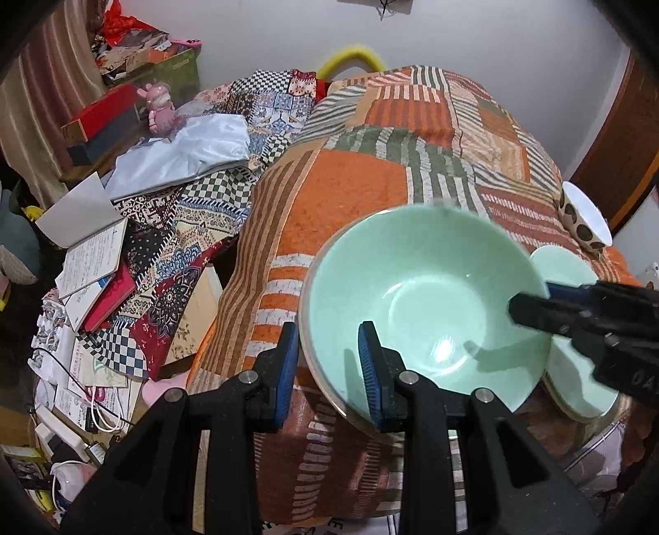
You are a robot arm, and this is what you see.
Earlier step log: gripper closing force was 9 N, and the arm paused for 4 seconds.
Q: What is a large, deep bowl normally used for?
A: It is normally used for holding, mixing or serving food.
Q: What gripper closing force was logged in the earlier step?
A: It was 9 N.
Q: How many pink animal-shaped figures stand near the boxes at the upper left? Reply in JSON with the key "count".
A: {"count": 1}
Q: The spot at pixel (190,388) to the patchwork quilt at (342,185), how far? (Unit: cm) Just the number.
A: 27.9
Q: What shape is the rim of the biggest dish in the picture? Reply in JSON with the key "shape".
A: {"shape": "round"}
